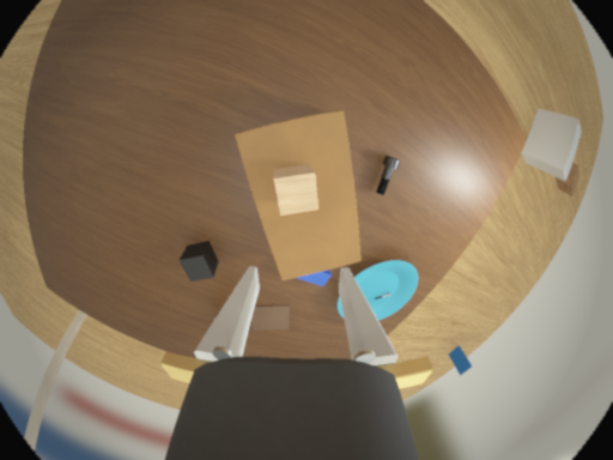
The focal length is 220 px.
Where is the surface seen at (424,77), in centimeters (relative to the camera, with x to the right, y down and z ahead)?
(19.1, -24.7, 25.6)

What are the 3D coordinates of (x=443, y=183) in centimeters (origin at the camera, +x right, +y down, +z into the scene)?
(26.3, -8.8, 35.6)

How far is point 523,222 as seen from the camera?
4.429 ft

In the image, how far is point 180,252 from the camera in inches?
13.80

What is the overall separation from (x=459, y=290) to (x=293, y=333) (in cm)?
180.5

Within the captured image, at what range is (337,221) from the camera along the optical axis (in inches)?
10.81

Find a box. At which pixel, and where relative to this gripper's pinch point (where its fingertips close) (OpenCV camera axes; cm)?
(332,165), offset (3.3, -9.6, 13.5)

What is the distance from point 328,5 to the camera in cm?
19.1

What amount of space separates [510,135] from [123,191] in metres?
0.806

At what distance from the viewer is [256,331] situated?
48.3 centimetres

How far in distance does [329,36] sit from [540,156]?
5.717ft

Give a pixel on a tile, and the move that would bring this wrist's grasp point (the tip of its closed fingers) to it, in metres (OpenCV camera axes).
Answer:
(271, 316), offset (-0.075, 0.169, 0.352)

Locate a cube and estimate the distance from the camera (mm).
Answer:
(296, 189), 206 mm

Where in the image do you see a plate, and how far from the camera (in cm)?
(384,283), 45.3 cm

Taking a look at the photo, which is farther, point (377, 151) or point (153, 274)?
point (153, 274)

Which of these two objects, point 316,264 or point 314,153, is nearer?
point 314,153

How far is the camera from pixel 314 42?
0.727 ft

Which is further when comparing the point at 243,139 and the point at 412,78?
the point at 412,78

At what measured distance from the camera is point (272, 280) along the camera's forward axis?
40.8 centimetres

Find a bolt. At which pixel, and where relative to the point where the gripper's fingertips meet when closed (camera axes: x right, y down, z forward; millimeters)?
(387, 174), offset (128, -110, 209)

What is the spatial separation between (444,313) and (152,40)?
2.476 meters

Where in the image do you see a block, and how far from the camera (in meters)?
(199, 261), 0.312 meters

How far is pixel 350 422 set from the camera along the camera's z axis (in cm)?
2.6
